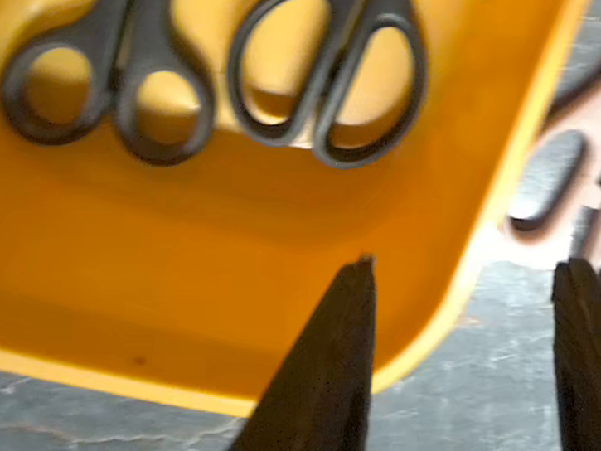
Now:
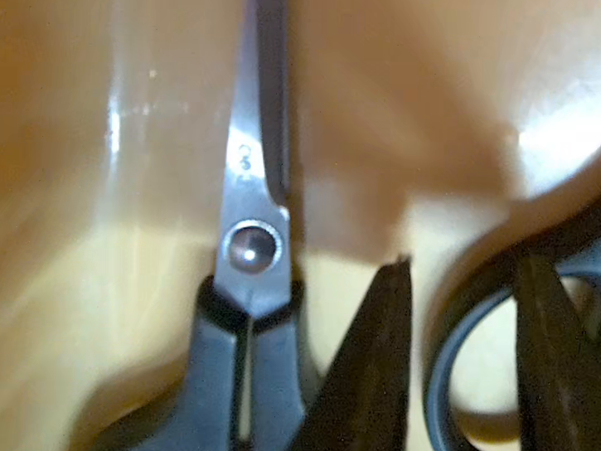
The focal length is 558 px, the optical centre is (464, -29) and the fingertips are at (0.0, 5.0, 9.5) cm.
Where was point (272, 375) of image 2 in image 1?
[150, 0]
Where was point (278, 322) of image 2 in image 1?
out of view
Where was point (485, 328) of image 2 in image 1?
[270, 22]
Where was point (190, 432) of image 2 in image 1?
[95, 29]
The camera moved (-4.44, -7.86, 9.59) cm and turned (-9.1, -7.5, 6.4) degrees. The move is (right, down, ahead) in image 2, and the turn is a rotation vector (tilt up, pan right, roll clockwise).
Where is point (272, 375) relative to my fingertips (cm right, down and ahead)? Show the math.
Same point in image 1: (150, 0)
Lens distortion: small
With the camera's turn undone = (150, 0) rotated by (9.1, 7.5, -6.4) degrees = (240, -59)
Parallax in y = -59 − 375 = -434 px
Pixels from centre = -59 − (-29) = -30 px
Depth = (focal length × move down − pixels from centre × move ahead) / parallax = (558 × (-7.86) − (-30) × 9.59) / (-434) = (-4385.88 − (-287.7)) / (-434) = -4098.18 / (-434) = 9.4 cm
Right of the camera ≈ -3.3 cm
Down from the camera ≈ 6.4 cm
Offset = (right, down, depth) − fingertips = (-3.3, 6.4, 9.4) − (0.0, 5.0, 9.5) = (-3.3, 1.4, -0.1) cm
Between the fingers? maybe
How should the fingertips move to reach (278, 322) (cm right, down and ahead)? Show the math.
Same point in image 1: out of view, so can't triangulate
Estimated depth ≈ 9.7 cm
Right of the camera ≈ -3.2 cm
Down from the camera ≈ 5.7 cm
Offset = (right, down, depth) − fingertips = (-3.2, 5.7, 9.7) − (0.0, 5.0, 9.5) = (-3.2, 0.7, 0.2) cm
Between the fingers? maybe
